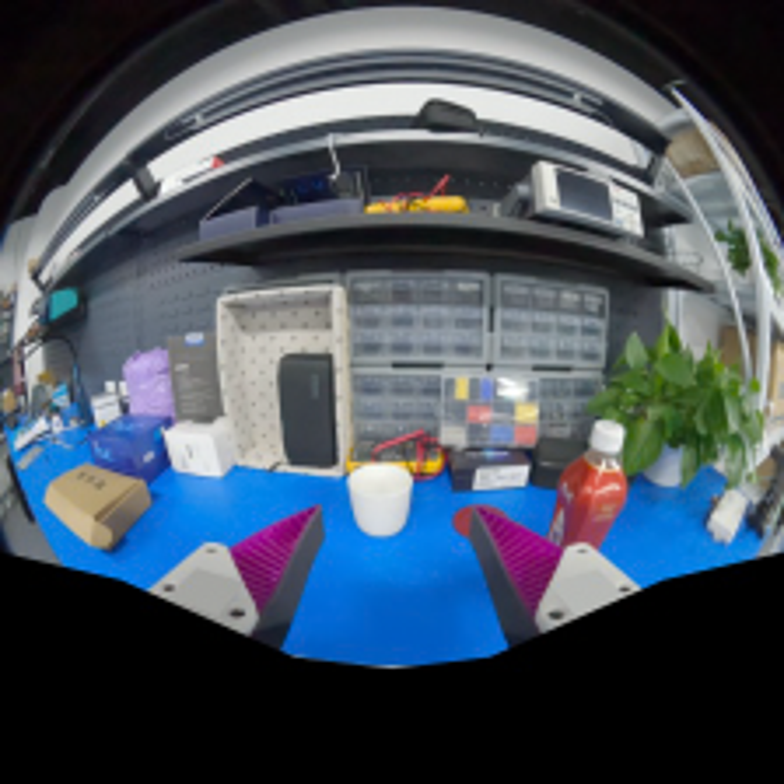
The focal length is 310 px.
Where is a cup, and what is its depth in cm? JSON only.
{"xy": [379, 498], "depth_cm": 36.4}
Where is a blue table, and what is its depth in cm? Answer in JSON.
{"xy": [386, 596], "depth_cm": 29.4}
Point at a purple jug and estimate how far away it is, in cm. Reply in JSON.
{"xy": [148, 383], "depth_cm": 56.5}
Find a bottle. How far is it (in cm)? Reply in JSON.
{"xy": [593, 488], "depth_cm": 18.2}
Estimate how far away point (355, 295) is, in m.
0.567
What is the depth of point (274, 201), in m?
0.555
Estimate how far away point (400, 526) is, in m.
0.406
